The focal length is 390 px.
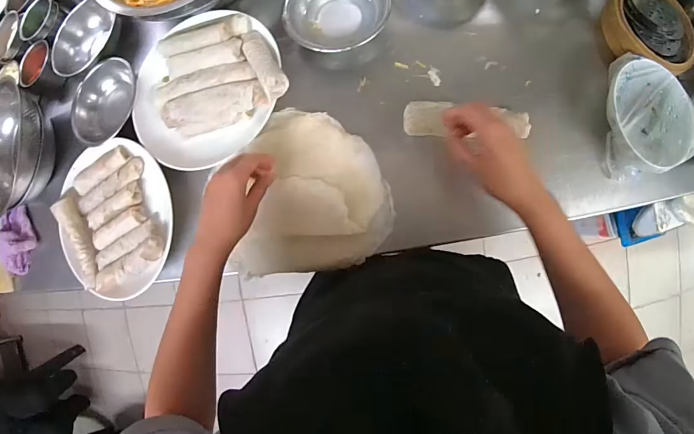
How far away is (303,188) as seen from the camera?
0.540 m

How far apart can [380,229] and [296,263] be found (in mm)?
128

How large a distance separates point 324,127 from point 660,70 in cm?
53.7

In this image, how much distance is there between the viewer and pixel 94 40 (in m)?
0.595

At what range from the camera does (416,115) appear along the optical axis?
1.660ft

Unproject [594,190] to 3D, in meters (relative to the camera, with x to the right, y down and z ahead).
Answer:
(0.367, -0.036, 0.498)

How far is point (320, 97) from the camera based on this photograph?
0.569 metres

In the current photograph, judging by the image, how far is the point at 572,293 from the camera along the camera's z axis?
344mm

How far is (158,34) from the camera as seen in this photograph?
592 millimetres

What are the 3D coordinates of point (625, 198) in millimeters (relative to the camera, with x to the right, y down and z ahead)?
(429, -26, 494)

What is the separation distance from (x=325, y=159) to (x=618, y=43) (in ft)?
1.659

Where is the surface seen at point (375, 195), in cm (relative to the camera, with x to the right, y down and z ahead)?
(3.9, -2.9, 52.5)

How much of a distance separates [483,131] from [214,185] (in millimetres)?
300

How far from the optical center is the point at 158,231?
55.6 centimetres

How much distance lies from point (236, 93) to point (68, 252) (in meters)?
0.399

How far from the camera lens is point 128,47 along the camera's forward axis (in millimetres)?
609

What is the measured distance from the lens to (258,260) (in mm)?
554
